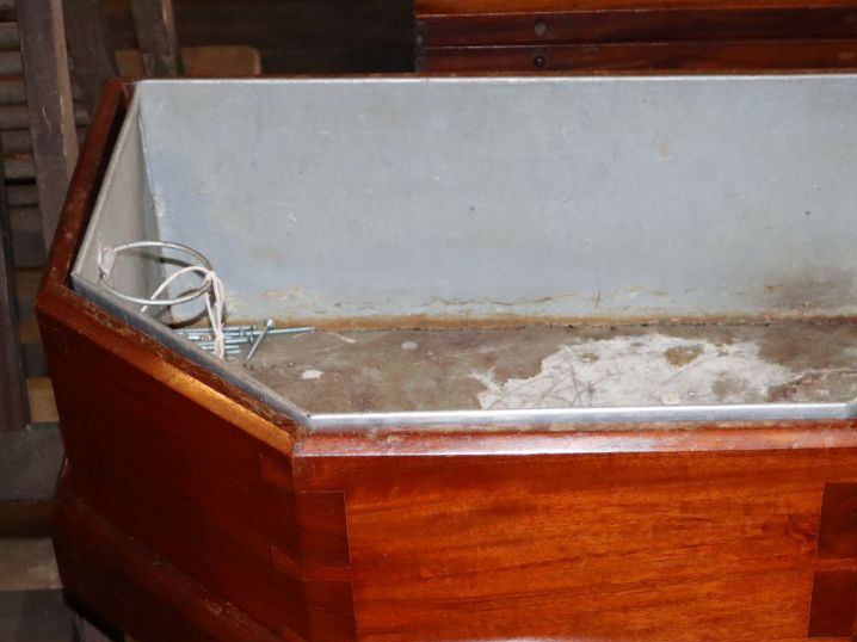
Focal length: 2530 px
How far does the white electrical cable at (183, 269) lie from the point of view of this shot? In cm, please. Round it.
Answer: 171cm
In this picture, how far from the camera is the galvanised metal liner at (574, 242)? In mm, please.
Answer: 1800mm
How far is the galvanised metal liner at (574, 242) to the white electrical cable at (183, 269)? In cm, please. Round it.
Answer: 28cm
